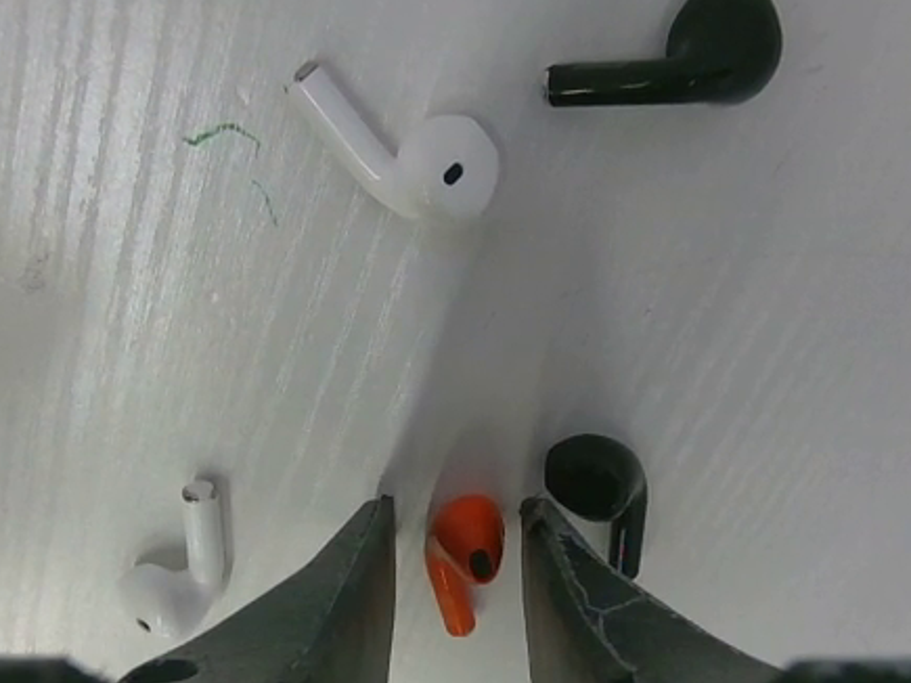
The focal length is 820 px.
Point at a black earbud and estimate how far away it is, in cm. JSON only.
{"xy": [591, 472], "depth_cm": 14.0}
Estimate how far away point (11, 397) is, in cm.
13.7
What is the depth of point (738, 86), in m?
0.112
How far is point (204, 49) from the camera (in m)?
0.116
